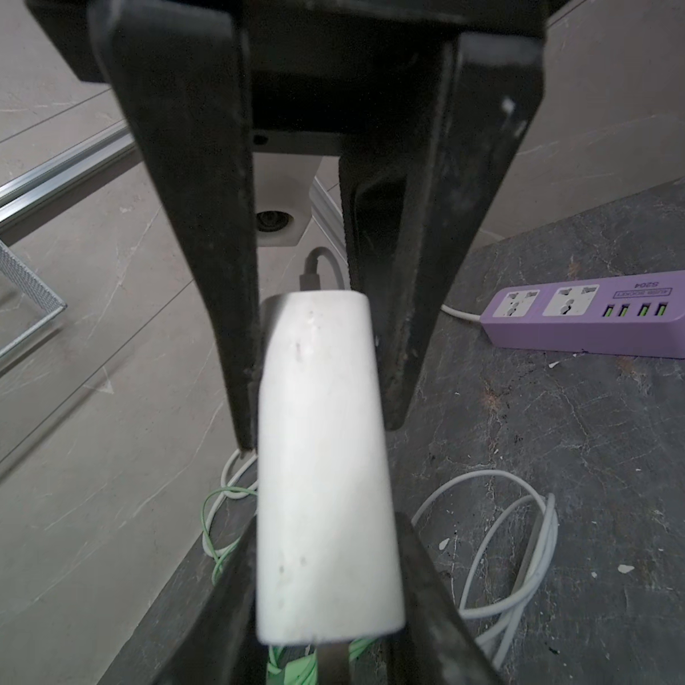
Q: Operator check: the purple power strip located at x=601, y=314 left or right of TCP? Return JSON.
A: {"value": "right"}
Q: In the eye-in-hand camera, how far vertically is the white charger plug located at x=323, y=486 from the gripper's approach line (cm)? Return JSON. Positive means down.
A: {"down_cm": -3.3}
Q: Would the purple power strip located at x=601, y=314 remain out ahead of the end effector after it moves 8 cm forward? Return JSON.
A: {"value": true}
